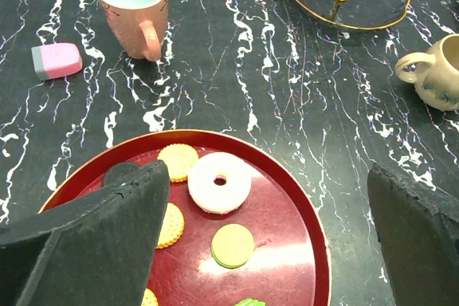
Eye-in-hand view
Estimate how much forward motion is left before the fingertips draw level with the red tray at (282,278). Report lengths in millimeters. 29 mm
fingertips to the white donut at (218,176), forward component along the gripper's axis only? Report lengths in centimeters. 12.6 cm
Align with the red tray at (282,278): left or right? right
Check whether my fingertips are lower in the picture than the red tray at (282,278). no
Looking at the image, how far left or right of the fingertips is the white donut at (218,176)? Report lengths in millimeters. left 59 mm
